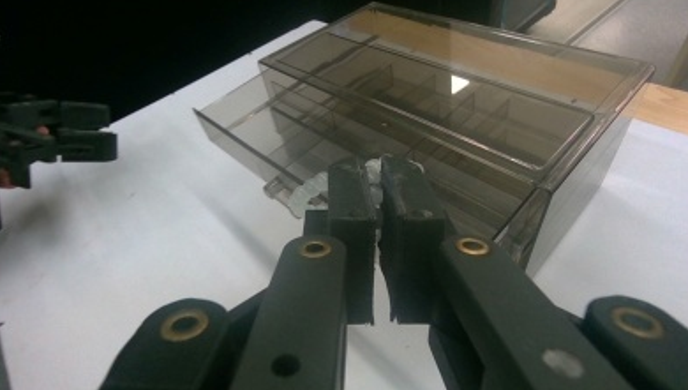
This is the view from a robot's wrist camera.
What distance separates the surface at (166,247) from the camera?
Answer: 319 millimeters
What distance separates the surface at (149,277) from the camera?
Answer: 300 millimeters
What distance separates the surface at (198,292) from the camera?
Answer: 285 millimeters
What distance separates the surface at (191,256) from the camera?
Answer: 309 millimeters
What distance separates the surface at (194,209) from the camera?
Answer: 347 millimeters
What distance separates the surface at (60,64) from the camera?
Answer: 749 millimeters
